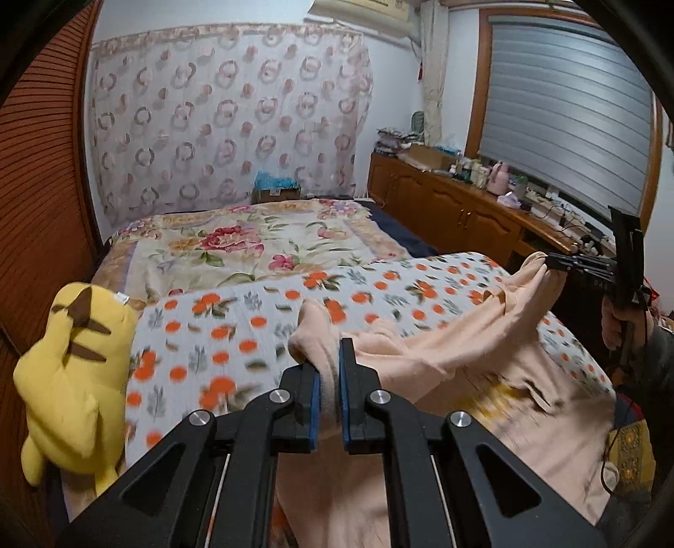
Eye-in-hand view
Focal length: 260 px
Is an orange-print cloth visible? yes
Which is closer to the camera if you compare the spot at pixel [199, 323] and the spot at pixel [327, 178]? the spot at pixel [199, 323]
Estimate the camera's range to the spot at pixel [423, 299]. 375 millimetres
